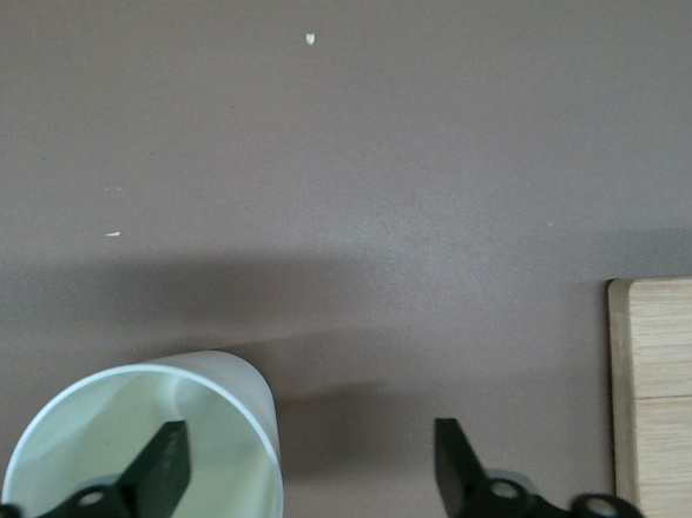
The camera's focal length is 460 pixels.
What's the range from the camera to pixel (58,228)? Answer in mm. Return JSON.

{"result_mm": 203}

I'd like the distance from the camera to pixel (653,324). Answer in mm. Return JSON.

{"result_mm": 201}

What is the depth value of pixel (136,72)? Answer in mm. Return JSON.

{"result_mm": 207}

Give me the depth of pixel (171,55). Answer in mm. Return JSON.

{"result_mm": 208}

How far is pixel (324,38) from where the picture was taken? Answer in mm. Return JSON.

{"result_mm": 213}

